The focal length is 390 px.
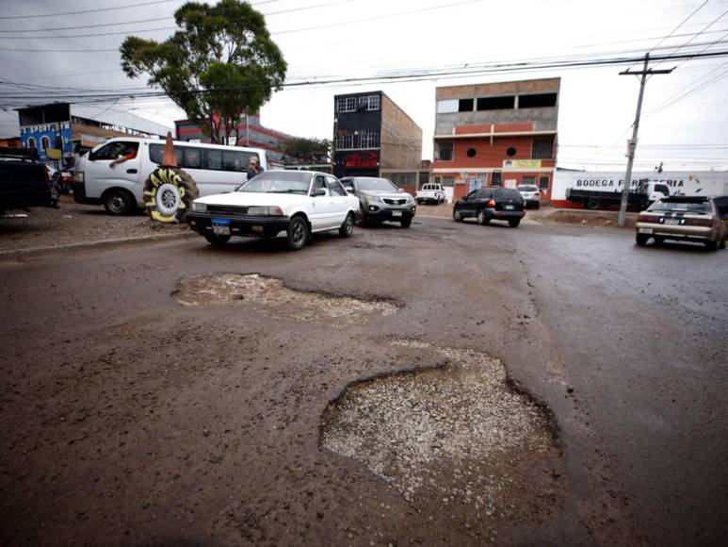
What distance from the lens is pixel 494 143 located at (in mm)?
37906

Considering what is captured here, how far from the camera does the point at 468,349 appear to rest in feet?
10.1

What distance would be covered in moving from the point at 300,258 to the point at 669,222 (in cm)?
1012

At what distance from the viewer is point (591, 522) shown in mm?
1496

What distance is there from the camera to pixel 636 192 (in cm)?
2720

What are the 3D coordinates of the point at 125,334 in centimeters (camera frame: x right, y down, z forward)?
(-192, 49, 313)

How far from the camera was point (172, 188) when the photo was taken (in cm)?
880

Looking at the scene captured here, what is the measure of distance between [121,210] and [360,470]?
1195 cm

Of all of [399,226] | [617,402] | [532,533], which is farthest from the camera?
[399,226]

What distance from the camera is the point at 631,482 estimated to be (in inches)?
67.6

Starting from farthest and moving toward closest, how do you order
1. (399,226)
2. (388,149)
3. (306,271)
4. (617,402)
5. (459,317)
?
(388,149) > (399,226) > (306,271) > (459,317) > (617,402)

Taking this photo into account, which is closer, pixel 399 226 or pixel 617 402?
pixel 617 402

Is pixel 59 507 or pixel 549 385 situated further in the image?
pixel 549 385

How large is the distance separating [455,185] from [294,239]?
34.3 m

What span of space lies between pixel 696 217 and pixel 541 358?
34.4 ft

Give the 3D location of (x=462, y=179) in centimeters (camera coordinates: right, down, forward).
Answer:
(980, -928, 3856)

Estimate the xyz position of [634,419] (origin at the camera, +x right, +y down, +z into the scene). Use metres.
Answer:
(1.54, 0.83, 2.22)

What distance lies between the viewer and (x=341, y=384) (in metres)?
2.44

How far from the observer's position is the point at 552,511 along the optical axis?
5.06ft

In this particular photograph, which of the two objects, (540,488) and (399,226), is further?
(399,226)

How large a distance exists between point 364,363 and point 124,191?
11.1m

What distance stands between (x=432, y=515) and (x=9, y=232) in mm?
9359

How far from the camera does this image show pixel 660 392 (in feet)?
8.35
